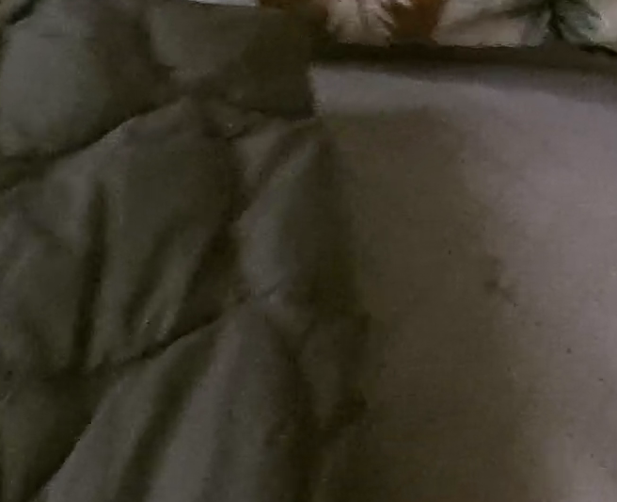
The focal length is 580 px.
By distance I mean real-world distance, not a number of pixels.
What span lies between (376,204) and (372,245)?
0.91 inches

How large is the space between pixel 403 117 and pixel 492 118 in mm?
50

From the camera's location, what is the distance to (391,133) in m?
0.297

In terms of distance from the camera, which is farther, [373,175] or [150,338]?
[373,175]

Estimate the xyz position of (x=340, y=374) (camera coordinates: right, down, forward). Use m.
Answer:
(0.009, 0.034, 0.158)

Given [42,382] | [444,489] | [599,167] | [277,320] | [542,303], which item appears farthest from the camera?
[599,167]

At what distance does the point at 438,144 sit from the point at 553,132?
7.1 centimetres

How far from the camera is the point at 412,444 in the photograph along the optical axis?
21.1 centimetres

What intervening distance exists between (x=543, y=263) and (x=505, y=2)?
14.5 centimetres

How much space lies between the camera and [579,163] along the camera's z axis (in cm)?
29.0

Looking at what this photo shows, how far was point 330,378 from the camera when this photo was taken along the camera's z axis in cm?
15.6

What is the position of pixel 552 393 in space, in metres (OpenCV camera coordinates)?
(0.102, 0.054, 0.221)

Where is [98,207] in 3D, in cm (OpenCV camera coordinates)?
(-5.7, -1.3, 15.2)

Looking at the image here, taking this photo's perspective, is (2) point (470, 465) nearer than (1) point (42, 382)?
No

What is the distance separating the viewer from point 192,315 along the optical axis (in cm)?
14.8

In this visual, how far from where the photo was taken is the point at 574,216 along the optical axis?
0.885ft

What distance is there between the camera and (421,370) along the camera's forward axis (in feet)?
0.744

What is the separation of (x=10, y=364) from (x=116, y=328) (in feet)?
0.095

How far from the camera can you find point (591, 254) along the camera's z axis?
0.258 meters

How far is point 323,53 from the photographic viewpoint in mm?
333

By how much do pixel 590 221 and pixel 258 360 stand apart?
0.665 ft

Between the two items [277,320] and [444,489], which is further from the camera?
[444,489]

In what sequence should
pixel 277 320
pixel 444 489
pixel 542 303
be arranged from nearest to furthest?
pixel 277 320, pixel 444 489, pixel 542 303
